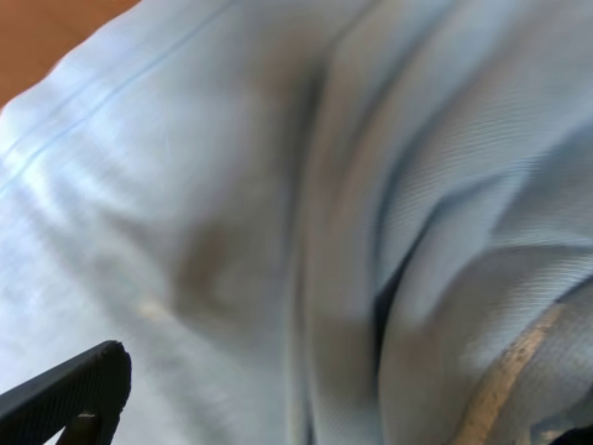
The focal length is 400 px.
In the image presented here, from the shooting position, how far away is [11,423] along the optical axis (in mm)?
64

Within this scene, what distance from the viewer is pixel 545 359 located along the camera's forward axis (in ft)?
0.263

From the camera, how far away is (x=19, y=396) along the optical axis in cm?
6.9

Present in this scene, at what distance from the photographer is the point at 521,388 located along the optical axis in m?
0.082

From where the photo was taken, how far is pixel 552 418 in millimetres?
78

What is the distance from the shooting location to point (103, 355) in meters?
0.089

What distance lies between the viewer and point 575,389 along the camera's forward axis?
0.238 ft
